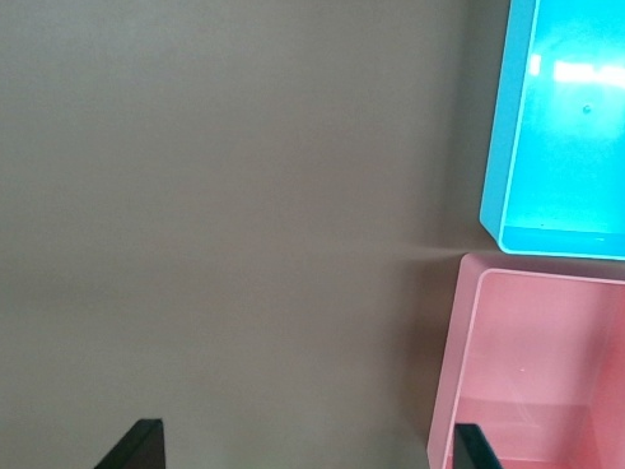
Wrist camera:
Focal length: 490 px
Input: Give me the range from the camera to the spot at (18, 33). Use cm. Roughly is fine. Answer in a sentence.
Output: In camera coordinates, the spot at (18, 33) has a depth of 57 centimetres.
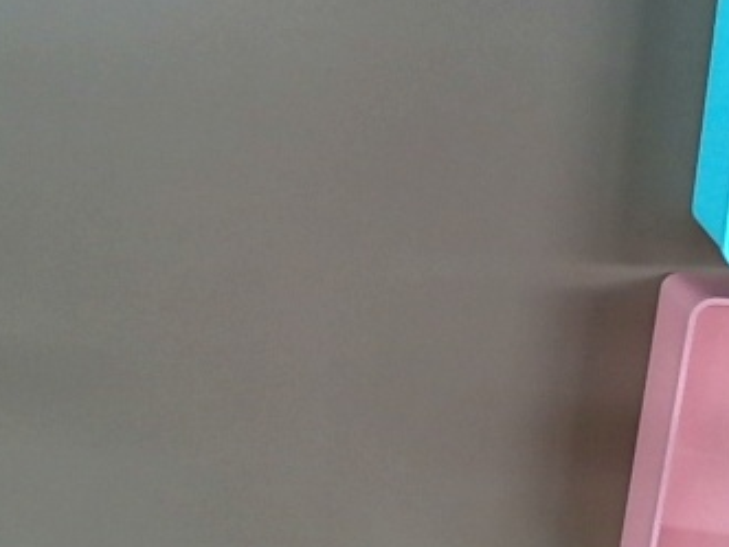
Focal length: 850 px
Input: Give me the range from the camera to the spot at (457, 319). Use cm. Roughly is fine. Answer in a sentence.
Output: In camera coordinates, the spot at (457, 319) has a depth of 62 centimetres.
